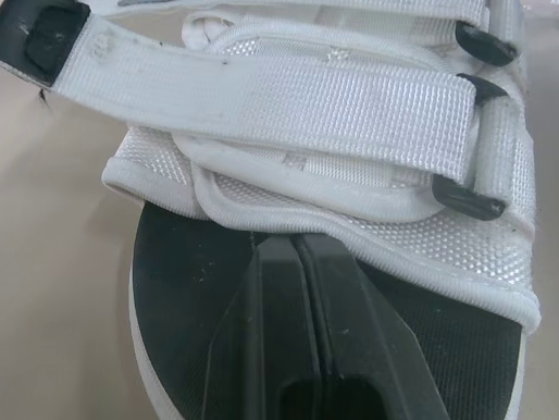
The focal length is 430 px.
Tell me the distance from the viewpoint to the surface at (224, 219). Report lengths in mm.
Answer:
approx. 100 mm
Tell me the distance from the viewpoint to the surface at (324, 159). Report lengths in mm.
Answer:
approx. 97 mm
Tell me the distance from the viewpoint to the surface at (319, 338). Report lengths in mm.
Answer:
approx. 60 mm
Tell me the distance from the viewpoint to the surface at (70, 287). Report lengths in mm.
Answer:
approx. 115 mm
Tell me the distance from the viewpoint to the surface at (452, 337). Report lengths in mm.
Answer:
approx. 88 mm
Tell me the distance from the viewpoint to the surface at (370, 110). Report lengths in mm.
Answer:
approx. 96 mm
